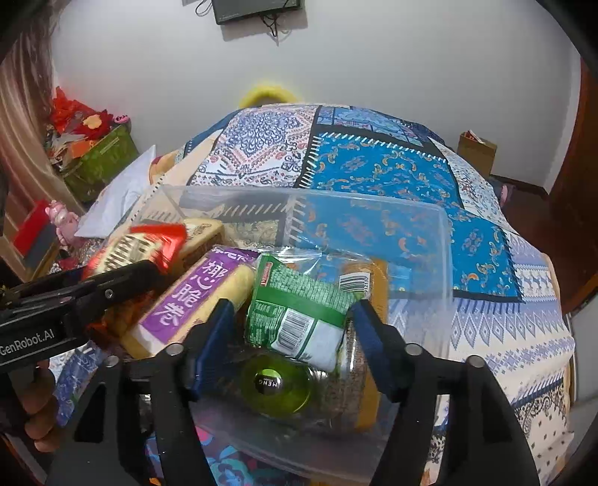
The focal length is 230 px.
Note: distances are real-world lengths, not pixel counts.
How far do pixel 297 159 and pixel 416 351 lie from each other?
11.10 inches

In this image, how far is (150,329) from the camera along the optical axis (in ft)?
0.342

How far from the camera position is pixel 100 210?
0.645m

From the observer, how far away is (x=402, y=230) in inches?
6.94

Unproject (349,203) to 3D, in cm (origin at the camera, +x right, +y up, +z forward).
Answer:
(3.9, 3.0, 15.2)

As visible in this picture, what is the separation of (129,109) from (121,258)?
1.593 meters

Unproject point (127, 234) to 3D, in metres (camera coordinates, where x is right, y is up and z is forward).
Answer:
(-0.135, 0.011, 0.154)

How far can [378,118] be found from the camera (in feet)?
1.283

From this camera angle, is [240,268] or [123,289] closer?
[123,289]

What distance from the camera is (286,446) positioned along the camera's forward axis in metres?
0.114

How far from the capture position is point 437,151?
32.0cm

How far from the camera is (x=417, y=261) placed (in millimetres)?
181

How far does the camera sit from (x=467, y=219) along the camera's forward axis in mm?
206

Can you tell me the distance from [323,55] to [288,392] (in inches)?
47.61

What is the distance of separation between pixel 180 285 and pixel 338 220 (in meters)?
0.152

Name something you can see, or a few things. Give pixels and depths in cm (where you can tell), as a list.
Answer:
- green-and-white snack packet (299, 314): 11.6 cm
- blue patchwork cover (392, 168): 28.6 cm
- green lid (276, 385): 11.6 cm
- purple-and-yellow packet (198, 295): 12.0 cm
- green box (101, 161)
- small cardboard box (476, 148): 73.0 cm

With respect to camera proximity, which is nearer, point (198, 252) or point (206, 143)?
point (198, 252)

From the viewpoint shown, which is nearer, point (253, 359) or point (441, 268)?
point (441, 268)
